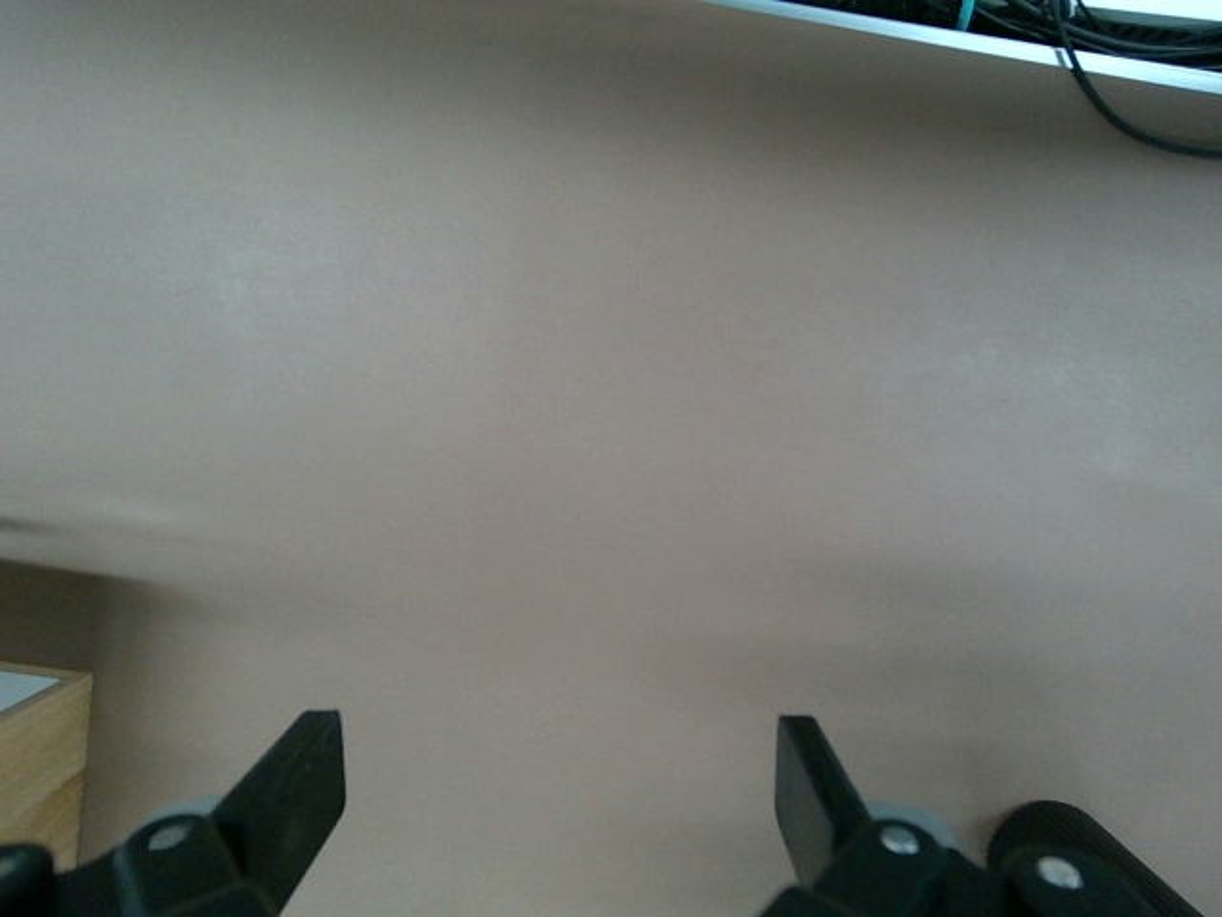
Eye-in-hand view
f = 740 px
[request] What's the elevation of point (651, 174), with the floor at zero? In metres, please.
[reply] 0.000m
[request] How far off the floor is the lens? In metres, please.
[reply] 0.544m
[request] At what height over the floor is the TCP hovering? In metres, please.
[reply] 0.385m
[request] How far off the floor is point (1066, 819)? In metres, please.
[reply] 0.023m
